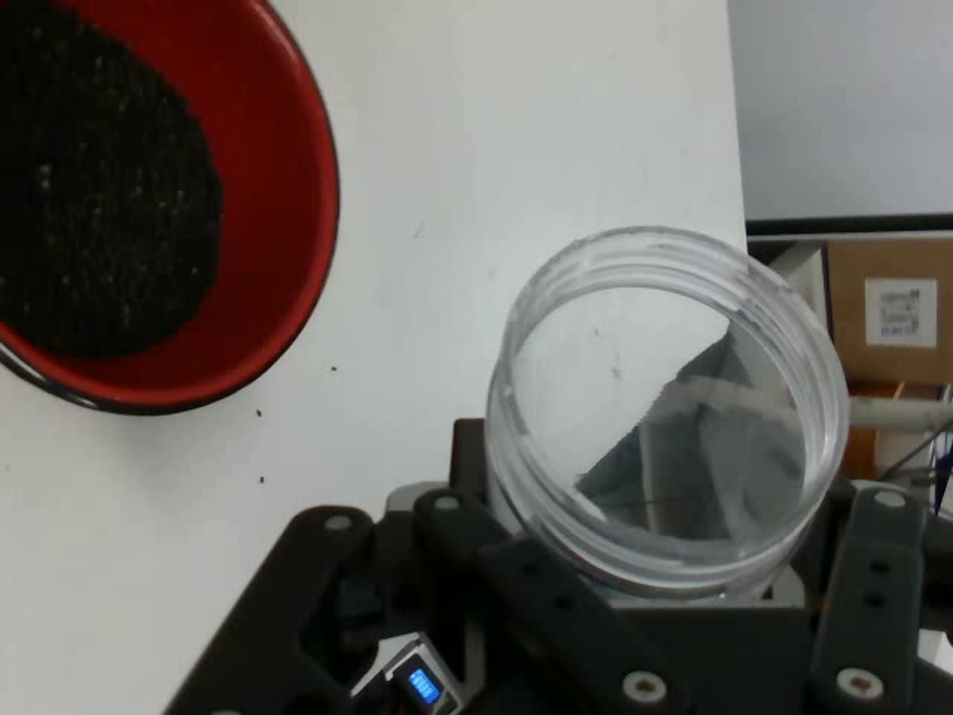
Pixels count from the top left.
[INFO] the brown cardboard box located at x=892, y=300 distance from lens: 1.341 m.
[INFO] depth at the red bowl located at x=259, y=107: 0.346 m.
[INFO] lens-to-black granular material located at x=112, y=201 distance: 0.297 m.
